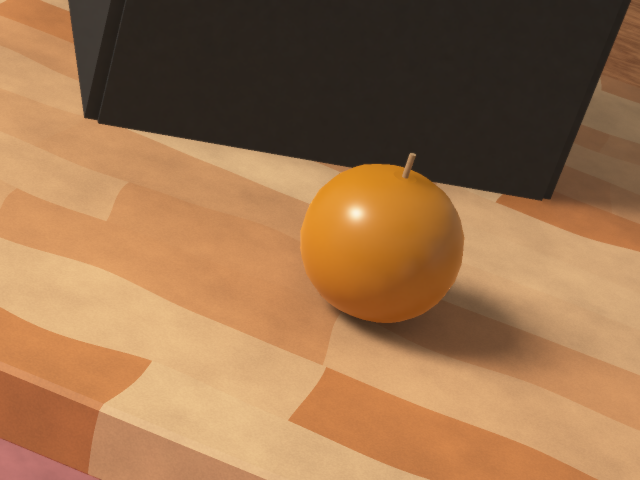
Point (x=132, y=61) sits sixty-four centimetres from the camera.
The camera is separated from point (x=523, y=156) by seventy-one centimetres.
Depth-wise, point (x=534, y=63) exceeds point (x=362, y=208) by sixteen centimetres.
Point (x=149, y=10) is at a depth of sixty-three centimetres.
